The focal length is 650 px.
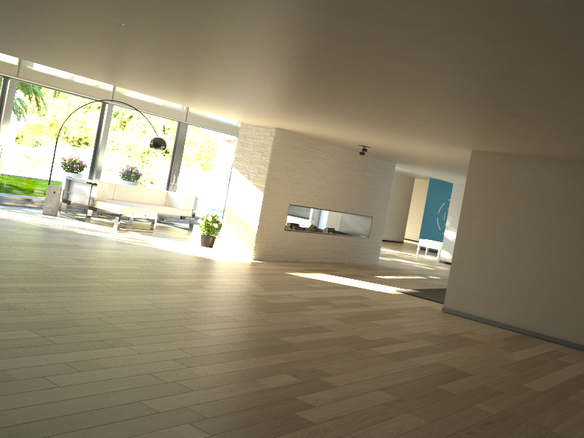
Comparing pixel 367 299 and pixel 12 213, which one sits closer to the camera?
pixel 367 299

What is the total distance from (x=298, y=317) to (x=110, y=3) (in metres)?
3.27

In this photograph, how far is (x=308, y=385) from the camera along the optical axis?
3.88 m

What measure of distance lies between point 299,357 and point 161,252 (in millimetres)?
4458

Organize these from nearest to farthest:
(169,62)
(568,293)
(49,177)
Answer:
(169,62)
(568,293)
(49,177)

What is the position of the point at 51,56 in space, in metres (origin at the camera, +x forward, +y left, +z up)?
(6.13, 2.29, 1.55)

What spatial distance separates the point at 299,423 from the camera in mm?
3224

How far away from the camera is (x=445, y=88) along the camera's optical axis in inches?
170

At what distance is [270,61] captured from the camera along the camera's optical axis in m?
4.45

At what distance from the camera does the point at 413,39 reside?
321 centimetres

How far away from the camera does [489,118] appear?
205 inches

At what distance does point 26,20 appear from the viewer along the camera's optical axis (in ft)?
14.8

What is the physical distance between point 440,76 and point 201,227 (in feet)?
21.5

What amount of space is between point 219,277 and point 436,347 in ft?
8.82

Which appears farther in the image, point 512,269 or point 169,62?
point 512,269

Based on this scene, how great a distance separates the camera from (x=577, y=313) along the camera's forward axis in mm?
6953

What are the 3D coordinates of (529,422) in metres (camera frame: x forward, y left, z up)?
(3.97, -1.42, -1.21)

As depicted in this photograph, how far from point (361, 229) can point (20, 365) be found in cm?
927

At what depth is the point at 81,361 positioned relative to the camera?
11.6ft

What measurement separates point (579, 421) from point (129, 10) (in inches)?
146

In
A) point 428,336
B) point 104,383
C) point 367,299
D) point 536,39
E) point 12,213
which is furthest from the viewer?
point 12,213

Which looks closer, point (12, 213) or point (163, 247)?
point (163, 247)

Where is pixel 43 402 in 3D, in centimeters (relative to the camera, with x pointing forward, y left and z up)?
(289, 109, -80)
